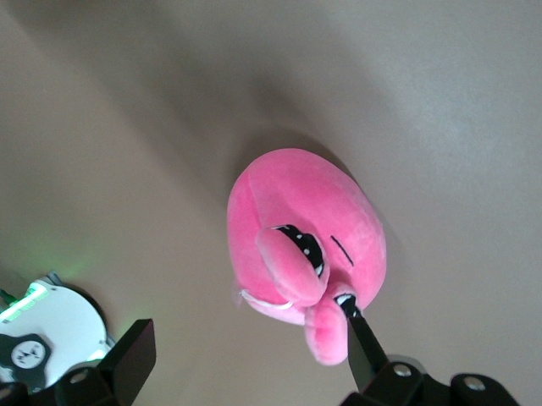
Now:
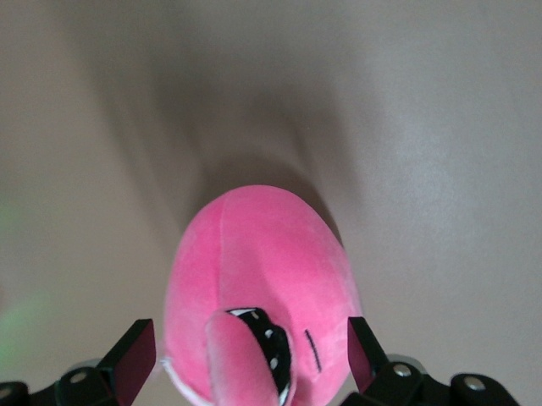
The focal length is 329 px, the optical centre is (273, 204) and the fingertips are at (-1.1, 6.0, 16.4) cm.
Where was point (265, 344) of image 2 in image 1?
[298, 242]
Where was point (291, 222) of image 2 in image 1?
[300, 166]
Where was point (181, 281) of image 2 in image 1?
[235, 232]
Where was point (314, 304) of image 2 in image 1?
[332, 216]
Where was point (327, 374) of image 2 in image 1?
[360, 266]
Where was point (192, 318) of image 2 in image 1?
[250, 253]
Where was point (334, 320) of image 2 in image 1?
[351, 225]
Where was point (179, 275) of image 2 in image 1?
[233, 229]
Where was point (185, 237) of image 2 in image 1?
[228, 204]
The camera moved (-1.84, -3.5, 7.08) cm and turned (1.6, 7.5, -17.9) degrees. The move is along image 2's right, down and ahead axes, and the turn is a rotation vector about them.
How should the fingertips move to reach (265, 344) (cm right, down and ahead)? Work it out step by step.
Same point in image 1: (298, 242)
Lens distortion: small
Corrected for the turn = (298, 242) rotated by (-1.6, -7.5, 17.9) degrees = (241, 250)
Parallax in y = 250 - 344 = -94 px
Pixels from centre = 250 - 204 = 46 px
Depth = (focal length × move down - pixels from centre × move ahead) / parallax = (329 × (-3.5) - 46 × 7.08) / (-94) = (-1151.5 - 325.68) / (-94) = -1477.18 / (-94) = 15.7 cm
Right of the camera = (x - centre x) × depth / focal length = (265 - 273) × 15.7 / 329 = -0.4 cm
Down from the camera = (y - centre y) × depth / focal length = (344 - 204) × 15.7 / 329 = 6.7 cm
From the fingertips = (right, down, depth) - fingertips = (-0.4, 6.7, 15.7) - (-1.1, 6.0, 16.4) = (0.7, 0.7, -0.7) cm
Is that point where the fingertips would close? yes
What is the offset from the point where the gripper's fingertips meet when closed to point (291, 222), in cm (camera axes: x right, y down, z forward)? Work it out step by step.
Same point in image 1: (300, 166)
Lens distortion: small
Corrected for the turn = (300, 166) rotated by (-1.6, -7.5, 17.9) degrees = (266, 179)
Parallax in y = 179 - 222 = -43 px
Pixels from centre = 179 - 204 = -25 px
Depth = (focal length × move down - pixels from centre × move ahead) / parallax = (329 × (-3.5) - (-25) × 7.08) / (-43) = (-1151.5 - (-177)) / (-43) = -974.5 / (-43) = 22.7 cm
Right of the camera = (x - centre x) × depth / focal length = (291 - 273) × 22.7 / 329 = 1.2 cm
Down from the camera = (y - centre y) × depth / focal length = (222 - 204) × 22.7 / 329 = 1.2 cm
From the fingertips = (right, down, depth) - fingertips = (1.2, 1.2, 22.7) - (-1.1, 6.0, 16.4) = (2.3, -4.8, 6.3) cm
Is that point where the fingertips would close? no
